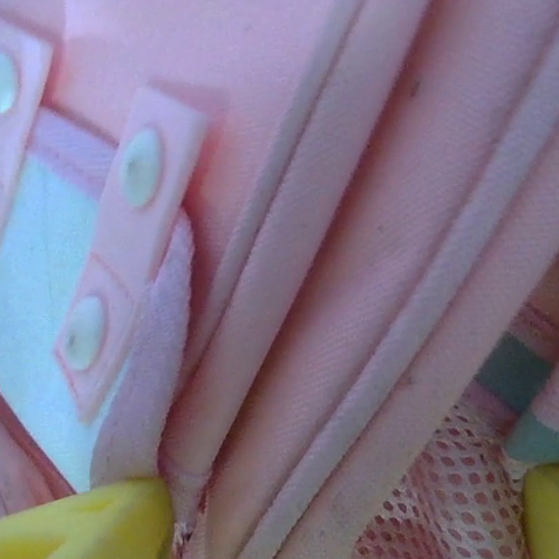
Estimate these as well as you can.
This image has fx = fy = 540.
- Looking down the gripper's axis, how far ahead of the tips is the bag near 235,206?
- 1.5 cm more.
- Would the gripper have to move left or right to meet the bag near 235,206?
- Should be left.
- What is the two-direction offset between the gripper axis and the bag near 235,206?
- Shift 1.8 cm left and 4.7 cm up.
